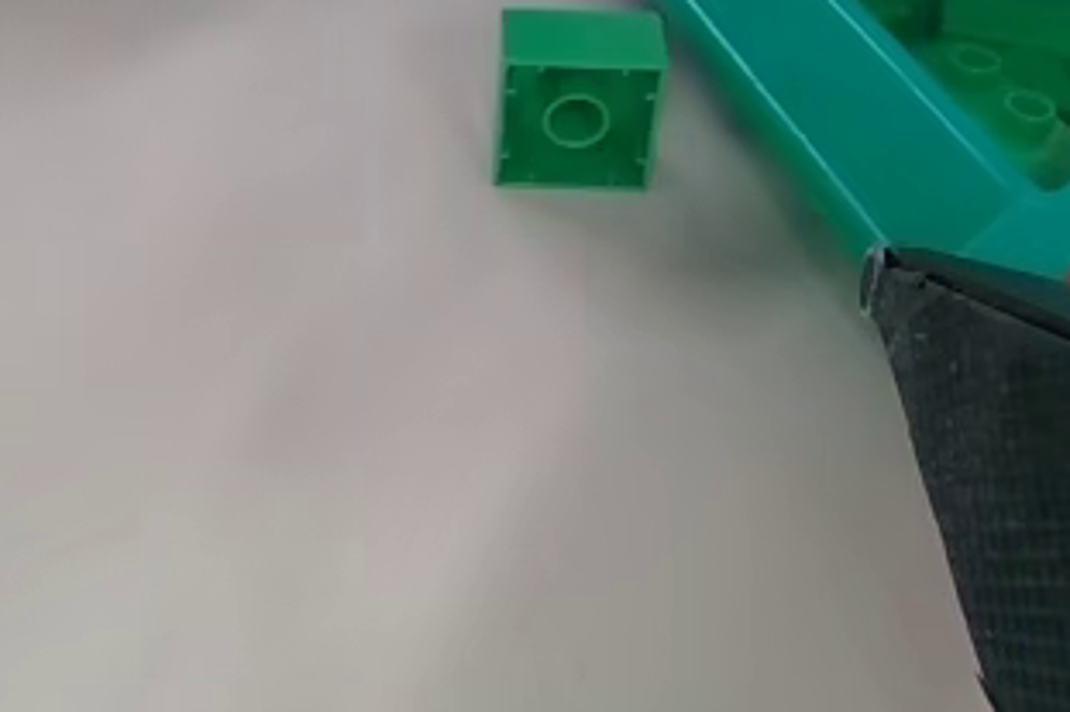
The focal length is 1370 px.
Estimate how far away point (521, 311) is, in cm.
26.2
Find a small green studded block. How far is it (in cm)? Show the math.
Position in the image: (583, 70)
Endpoints: (577, 187), (586, 12)
Size in pixels = √((586 − 577)² + (187 − 12)²) = 175 px
Physical size ≈ 3.7 cm
Depth = focal length × physical size / size in pixels = 1370 × 3.7 / 175 = 29.0 cm
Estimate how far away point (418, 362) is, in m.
0.253
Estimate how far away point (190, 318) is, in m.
0.264
